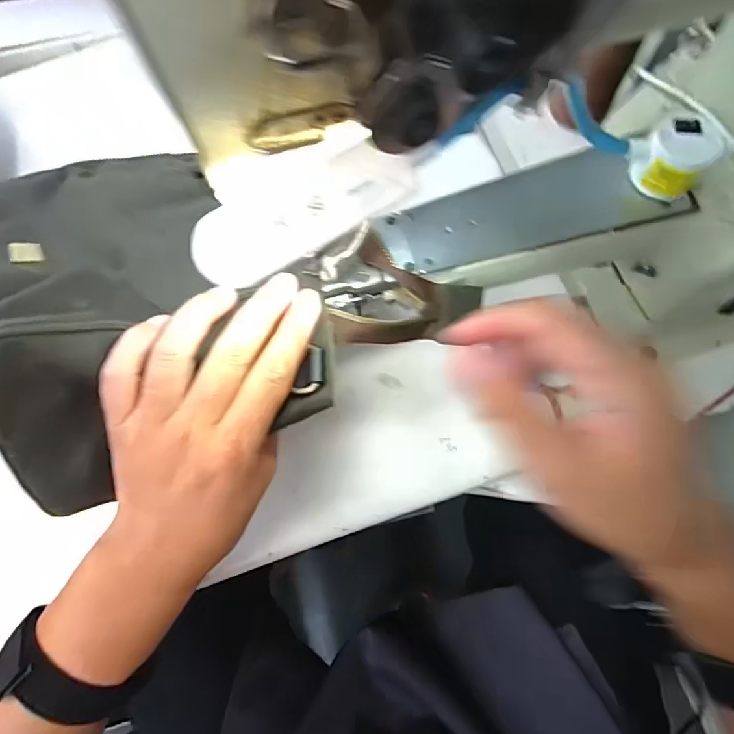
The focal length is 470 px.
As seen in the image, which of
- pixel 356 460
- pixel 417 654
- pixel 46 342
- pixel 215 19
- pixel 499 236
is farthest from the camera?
pixel 417 654

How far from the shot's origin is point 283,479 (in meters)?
0.380

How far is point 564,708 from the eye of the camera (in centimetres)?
39.0

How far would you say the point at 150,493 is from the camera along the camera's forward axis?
23.5 centimetres

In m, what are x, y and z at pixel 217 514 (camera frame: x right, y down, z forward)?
(-0.075, 0.074, 0.237)

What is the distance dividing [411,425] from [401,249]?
166mm

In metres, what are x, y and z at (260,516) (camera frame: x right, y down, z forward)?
(-0.082, 0.116, 0.365)

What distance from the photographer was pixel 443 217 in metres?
0.283

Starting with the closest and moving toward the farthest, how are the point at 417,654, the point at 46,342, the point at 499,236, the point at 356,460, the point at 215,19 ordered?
the point at 215,19 < the point at 46,342 < the point at 499,236 < the point at 356,460 < the point at 417,654

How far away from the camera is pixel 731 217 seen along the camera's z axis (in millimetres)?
285

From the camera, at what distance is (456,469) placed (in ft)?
1.223

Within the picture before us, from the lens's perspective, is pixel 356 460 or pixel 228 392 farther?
pixel 356 460

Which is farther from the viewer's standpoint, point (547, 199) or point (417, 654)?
point (417, 654)

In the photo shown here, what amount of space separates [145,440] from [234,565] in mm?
156

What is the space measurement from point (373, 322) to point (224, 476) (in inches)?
4.42

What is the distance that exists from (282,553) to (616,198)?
1.081 feet

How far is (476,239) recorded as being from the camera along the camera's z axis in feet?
0.912

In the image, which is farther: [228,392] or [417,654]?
[417,654]

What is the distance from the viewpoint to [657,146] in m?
0.263

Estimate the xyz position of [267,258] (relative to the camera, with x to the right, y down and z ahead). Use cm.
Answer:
(-3.3, -3.6, 15.8)

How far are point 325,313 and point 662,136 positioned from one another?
21.1 cm

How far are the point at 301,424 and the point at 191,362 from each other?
0.171 metres

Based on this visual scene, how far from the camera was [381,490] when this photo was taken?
1.263 feet
